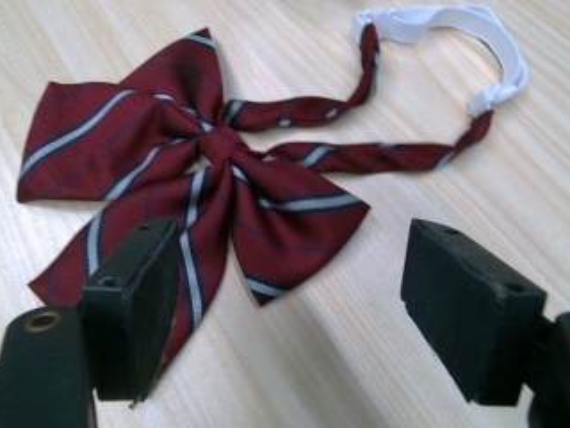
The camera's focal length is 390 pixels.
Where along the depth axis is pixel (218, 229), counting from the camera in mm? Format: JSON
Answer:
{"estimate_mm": 155}
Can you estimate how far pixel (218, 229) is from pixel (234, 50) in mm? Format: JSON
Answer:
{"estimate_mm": 96}
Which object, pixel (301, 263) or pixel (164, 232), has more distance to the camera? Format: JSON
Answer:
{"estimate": "pixel (301, 263)"}
